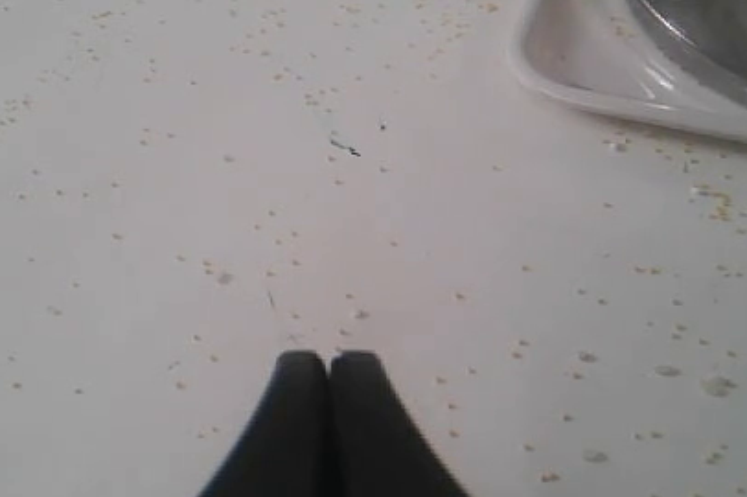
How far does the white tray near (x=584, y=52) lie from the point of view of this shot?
Roughly 344 mm.
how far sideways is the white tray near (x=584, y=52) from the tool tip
101 mm to the right.
